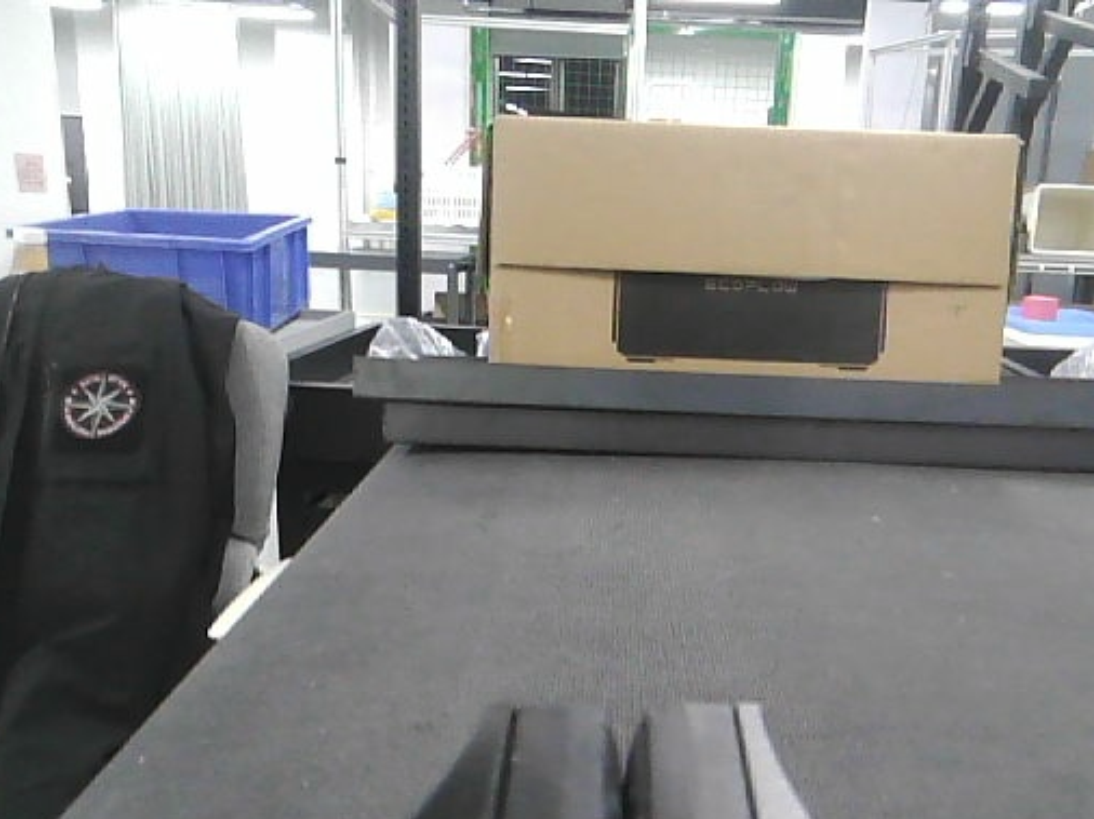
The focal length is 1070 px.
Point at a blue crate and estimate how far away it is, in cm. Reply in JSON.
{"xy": [174, 251], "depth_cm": 150.4}
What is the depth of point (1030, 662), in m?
0.561
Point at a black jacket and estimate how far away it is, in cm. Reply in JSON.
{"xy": [78, 541], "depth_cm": 104.5}
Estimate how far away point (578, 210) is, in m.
0.946
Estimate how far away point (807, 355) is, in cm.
97.3
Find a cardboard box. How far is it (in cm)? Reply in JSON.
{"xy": [751, 236], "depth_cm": 95.0}
